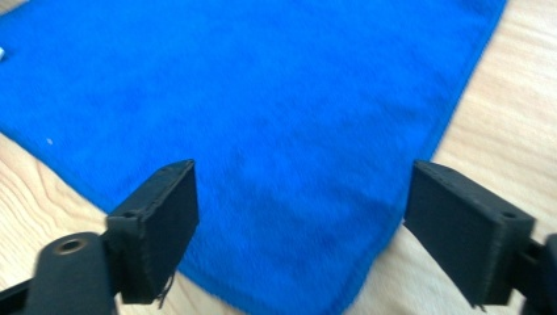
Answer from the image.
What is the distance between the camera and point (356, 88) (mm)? 154 mm
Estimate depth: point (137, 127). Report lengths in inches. 6.0 in
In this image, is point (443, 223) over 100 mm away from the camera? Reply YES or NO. NO
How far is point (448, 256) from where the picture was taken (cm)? 7.4 cm
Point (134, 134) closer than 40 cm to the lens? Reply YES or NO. YES
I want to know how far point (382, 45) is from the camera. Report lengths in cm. 16.8 cm
